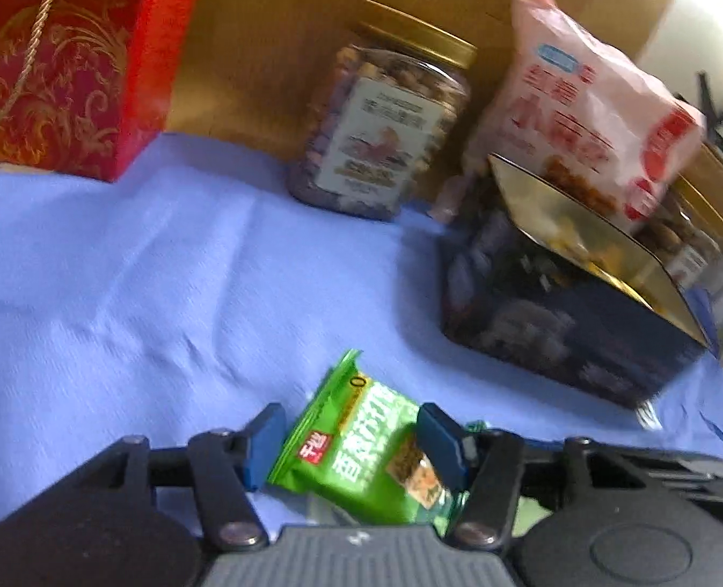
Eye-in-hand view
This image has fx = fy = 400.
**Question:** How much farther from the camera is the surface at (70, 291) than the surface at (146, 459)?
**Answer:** 7.5cm.

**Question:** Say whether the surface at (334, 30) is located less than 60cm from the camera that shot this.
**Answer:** Yes.

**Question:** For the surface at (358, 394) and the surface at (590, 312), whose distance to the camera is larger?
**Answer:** The surface at (590, 312).

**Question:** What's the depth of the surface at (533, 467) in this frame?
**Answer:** 8.8cm.

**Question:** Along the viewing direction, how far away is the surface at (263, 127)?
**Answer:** 33.0cm.

